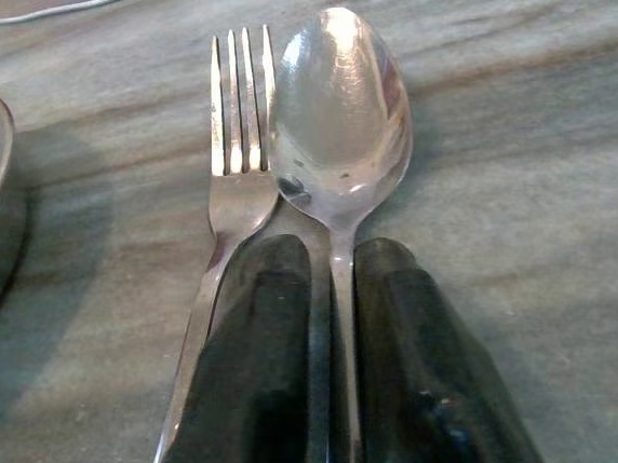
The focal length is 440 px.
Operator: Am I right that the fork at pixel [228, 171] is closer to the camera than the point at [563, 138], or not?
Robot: No.
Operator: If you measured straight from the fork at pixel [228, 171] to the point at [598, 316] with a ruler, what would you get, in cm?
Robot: 9.6 cm.
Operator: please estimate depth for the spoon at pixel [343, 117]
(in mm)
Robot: 120 mm.
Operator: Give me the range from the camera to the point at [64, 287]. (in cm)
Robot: 12.2 cm.
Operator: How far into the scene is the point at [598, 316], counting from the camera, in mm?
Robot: 81 mm.
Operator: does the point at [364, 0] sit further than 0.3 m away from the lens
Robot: No.
